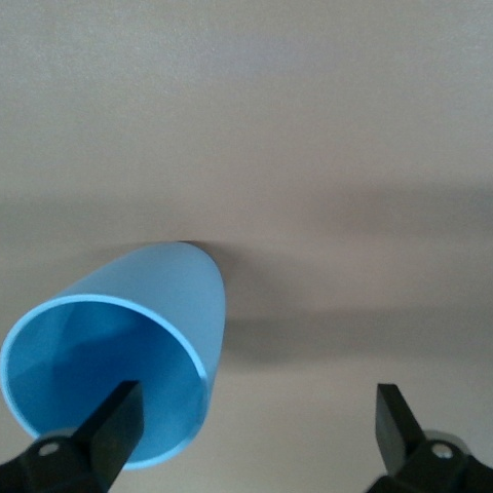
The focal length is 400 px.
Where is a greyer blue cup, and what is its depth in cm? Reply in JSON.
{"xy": [157, 339], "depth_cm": 22.8}
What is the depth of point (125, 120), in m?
0.218
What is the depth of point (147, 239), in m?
0.239
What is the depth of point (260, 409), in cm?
27.7
